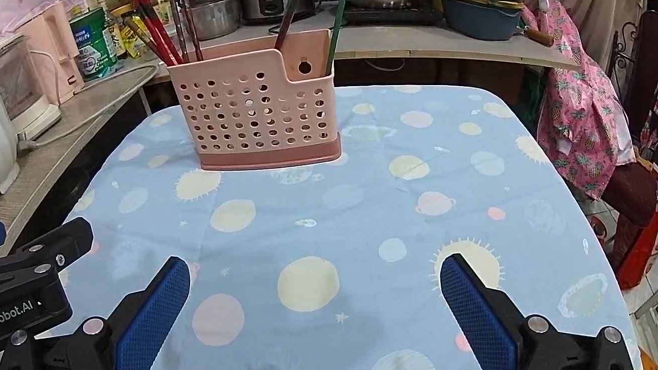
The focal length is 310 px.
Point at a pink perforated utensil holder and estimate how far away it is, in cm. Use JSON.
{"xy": [258, 107], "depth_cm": 33.0}
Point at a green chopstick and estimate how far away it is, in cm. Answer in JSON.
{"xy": [339, 14], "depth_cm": 30.9}
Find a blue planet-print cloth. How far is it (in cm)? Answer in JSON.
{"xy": [314, 360], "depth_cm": 19.8}
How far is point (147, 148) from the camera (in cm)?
45.2
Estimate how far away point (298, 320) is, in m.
0.225
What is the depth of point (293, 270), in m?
0.262
